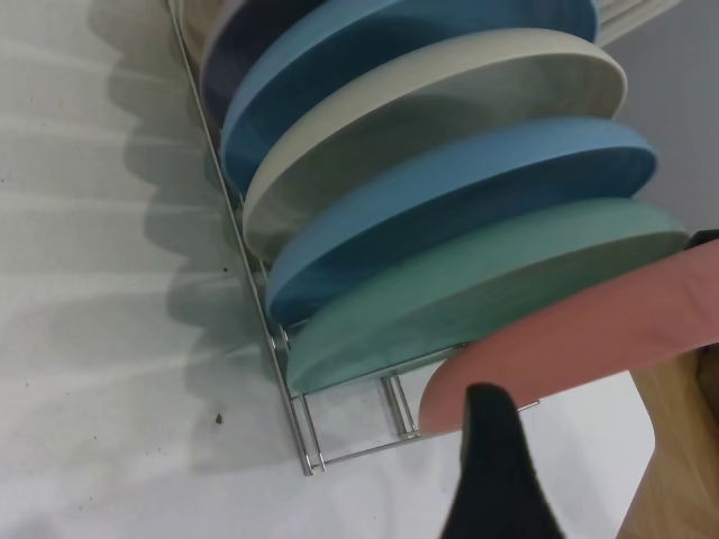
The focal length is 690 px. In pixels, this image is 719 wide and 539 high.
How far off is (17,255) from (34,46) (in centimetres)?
9.0

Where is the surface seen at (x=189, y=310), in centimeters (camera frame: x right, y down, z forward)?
(-7.7, 1.4, 29.9)

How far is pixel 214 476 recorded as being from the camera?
284 mm

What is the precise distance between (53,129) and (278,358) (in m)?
0.136

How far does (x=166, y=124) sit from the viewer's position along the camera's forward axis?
318 mm

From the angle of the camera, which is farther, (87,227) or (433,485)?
(433,485)

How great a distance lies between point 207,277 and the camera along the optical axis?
1.016ft

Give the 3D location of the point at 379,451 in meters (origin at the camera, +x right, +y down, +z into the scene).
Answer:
(0.006, 0.090, 0.356)

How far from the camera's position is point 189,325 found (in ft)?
0.973

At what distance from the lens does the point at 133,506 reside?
0.845ft

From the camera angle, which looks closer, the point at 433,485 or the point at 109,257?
the point at 109,257

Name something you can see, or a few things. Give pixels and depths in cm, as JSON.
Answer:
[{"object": "rack", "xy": [298, 427], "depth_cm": 32.1}]

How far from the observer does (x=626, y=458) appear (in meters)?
0.549

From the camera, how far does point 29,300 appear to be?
0.252 meters

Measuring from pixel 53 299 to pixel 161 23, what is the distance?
151 millimetres

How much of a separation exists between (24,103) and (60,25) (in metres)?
0.044

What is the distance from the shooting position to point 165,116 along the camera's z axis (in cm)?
31.9
